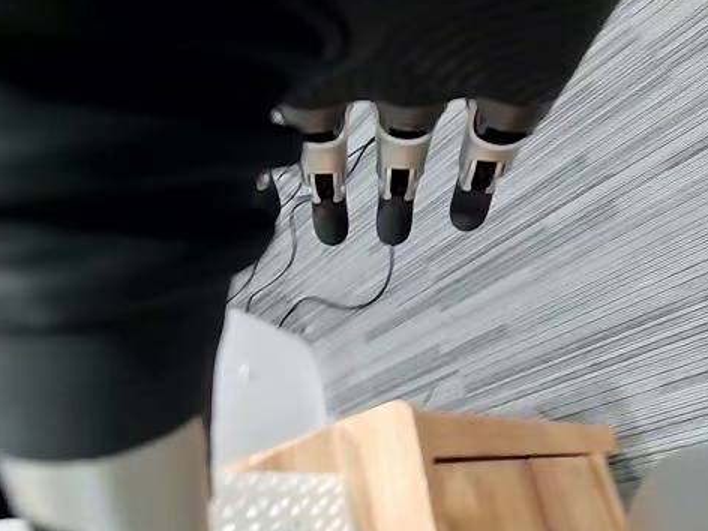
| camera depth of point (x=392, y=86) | 8.2 centimetres |
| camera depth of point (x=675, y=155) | 77.0 centimetres |
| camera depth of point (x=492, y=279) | 92.1 centimetres |
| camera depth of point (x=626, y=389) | 73.4 centimetres |
